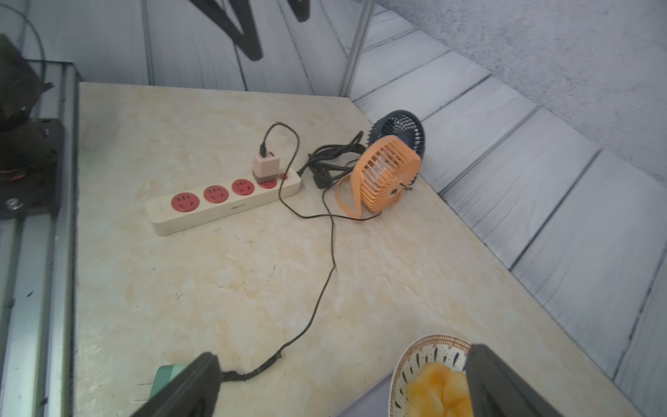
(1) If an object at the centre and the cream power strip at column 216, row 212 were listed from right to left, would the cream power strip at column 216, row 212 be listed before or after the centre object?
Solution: after
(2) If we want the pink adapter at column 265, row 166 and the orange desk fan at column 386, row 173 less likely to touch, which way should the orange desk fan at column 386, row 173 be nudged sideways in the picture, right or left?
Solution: right
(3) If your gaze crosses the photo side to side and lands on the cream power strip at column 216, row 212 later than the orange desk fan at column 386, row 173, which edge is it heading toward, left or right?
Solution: left
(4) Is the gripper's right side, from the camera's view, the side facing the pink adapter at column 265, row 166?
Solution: no
